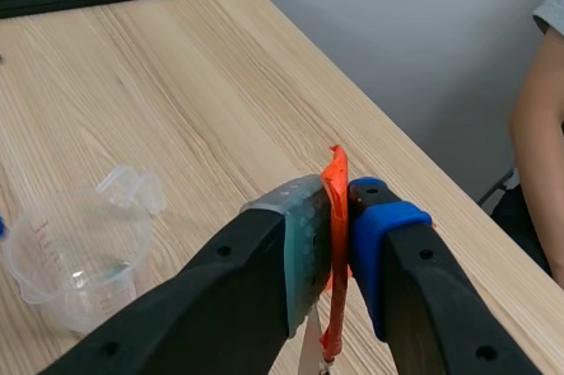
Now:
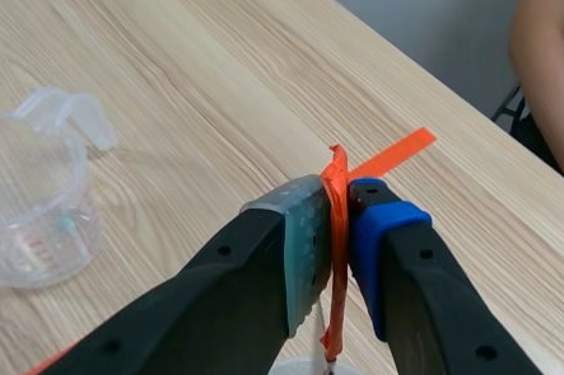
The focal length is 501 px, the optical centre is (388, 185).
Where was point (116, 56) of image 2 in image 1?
[168, 126]
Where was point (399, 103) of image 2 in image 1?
[407, 190]
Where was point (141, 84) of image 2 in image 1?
[188, 154]
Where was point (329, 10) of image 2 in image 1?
[353, 97]
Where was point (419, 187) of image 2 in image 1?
hidden
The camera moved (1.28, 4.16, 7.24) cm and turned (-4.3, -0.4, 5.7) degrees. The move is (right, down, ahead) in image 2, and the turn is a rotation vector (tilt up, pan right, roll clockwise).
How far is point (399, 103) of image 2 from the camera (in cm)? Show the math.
Match in image 1: (407, 190)
Lens distortion: small
Without the rotation = (407, 190) rotated by (4.3, 0.4, -5.7) degrees = (409, 150)
Disparity in y = 150 − 103 = 47 px
Pixels from centre = 150 − 185 = -35 px
Depth = (focal length × move down − pixels from centre × move ahead) ÷ disparity = (501 × 4.16 − (-35) × 7.24) ÷ 47 = (2084.16 − (-253.4)) ÷ 47 = 2337.56 ÷ 47 = 49.7 cm
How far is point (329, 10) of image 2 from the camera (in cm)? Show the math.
Match in image 1: (353, 97)
Lens distortion: small
Without the rotation = (353, 97) rotated by (4.3, 0.4, -5.7) degrees = (345, 62)
Disparity in y = 62 − 10 = 52 px
Pixels from centre = 62 − 185 = -123 px
Depth = (focal length × move down − pixels from centre × move ahead) ÷ disparity = (501 × 4.16 − (-123) × 7.24) ÷ 52 = (2084.16 − (-890.52)) ÷ 52 = 2974.68 ÷ 52 = 57.2 cm
